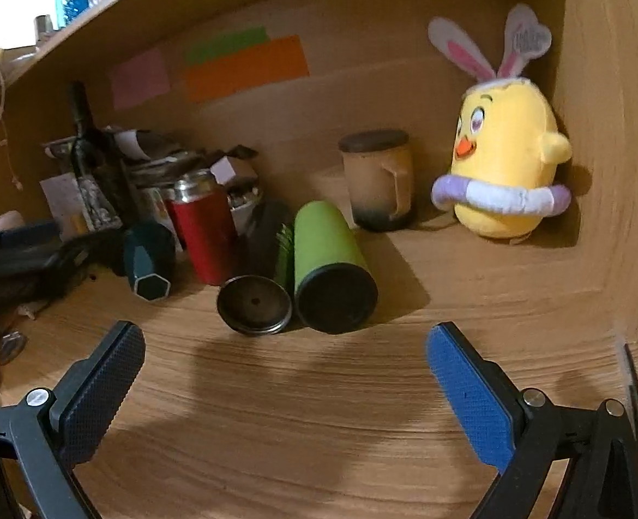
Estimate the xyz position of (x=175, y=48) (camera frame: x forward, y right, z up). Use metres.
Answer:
(0.441, -0.231, 0.347)

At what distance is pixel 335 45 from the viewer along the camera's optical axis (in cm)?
39.8

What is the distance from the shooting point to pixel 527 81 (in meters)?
0.27

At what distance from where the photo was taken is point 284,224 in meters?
0.39

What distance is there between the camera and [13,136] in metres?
0.37

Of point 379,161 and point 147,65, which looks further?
point 147,65

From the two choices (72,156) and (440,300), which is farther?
(72,156)

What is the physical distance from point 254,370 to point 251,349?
1.07 inches

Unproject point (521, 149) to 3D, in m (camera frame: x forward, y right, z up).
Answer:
(0.271, 0.198, 0.100)

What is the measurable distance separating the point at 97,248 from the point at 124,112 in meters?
0.52

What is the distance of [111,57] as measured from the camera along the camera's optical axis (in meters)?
0.42

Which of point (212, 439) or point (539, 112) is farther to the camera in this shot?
point (539, 112)

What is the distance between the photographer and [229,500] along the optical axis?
0.16 m

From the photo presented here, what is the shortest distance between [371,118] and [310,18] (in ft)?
0.55

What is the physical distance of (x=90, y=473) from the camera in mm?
164

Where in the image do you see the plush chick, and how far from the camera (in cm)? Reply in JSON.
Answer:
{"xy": [503, 175], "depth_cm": 28.4}

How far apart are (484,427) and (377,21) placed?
1.530ft

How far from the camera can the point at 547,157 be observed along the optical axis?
25.3cm
